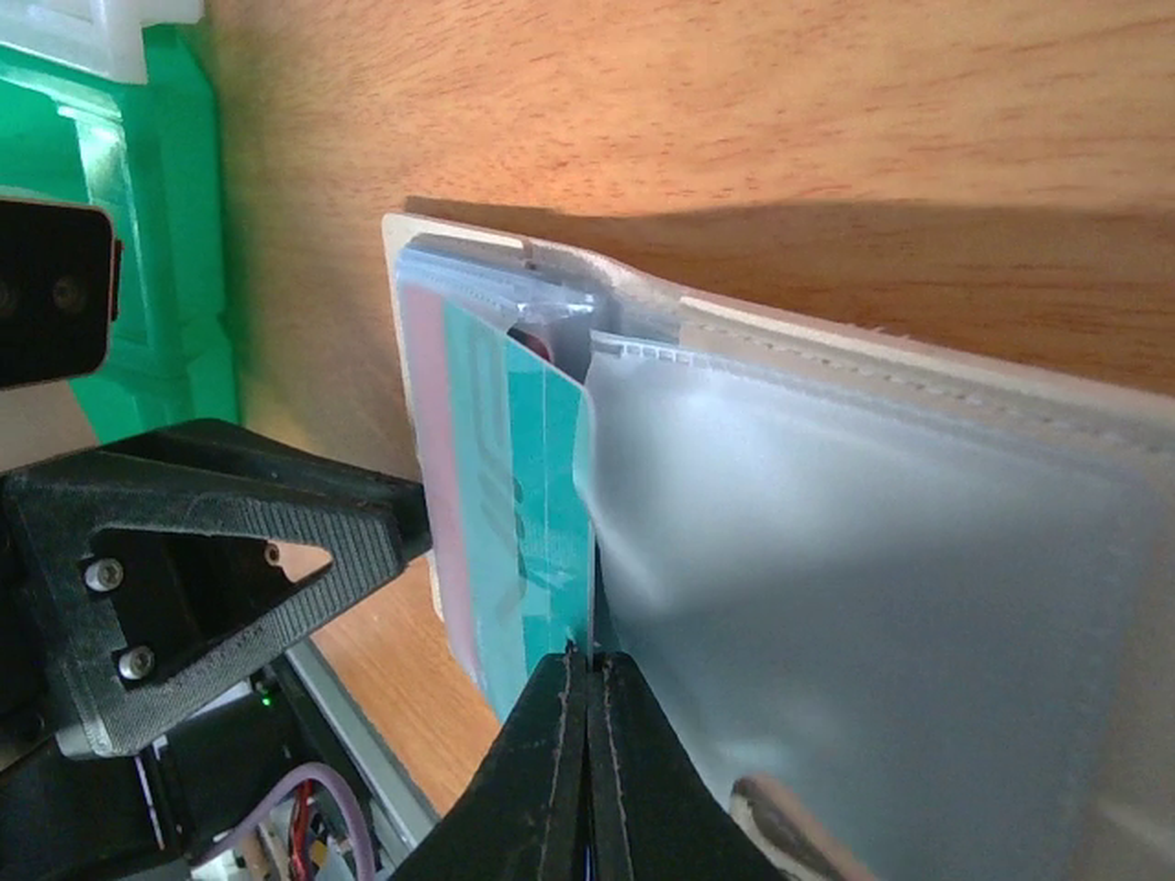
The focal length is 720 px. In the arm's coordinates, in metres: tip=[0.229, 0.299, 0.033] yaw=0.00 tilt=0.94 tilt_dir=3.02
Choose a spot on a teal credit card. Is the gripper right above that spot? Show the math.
Teal credit card: at (503, 536)
Where the gripper would land: (709, 630)
Error right in the picture: about -0.032 m
Error up in the picture: about 0.007 m
Picture right, in the arm's axes = (cos(yaw), sin(yaw)) = (cos(0.00), sin(0.00)) = (1.000, 0.000)
Picture up, in the arm's axes = (-sin(yaw), cos(yaw)) = (0.000, 1.000)
Move = error right * picture right + error up * picture up = -0.032 * (1.000, 0.000) + 0.007 * (0.000, 1.000) = (-0.032, 0.007) m
New position = tip + move = (0.229, 0.299) + (-0.032, 0.007) = (0.197, 0.306) m
Distance to move = sqrt((-0.032)^2 + 0.007^2) = 0.033 m
Lined up (within 0.02 m)? 0.033 >= 0.02, so no
